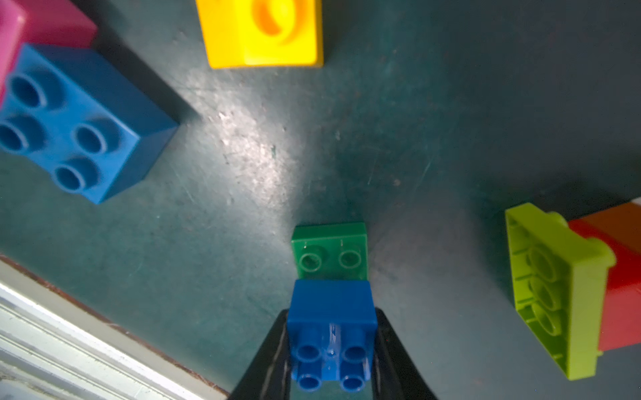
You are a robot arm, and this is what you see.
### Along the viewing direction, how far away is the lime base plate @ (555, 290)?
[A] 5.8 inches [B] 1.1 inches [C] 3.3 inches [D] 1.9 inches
C

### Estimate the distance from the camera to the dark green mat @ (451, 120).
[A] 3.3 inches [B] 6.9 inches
A

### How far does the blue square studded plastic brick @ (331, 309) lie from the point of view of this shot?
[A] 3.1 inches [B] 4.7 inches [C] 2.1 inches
A

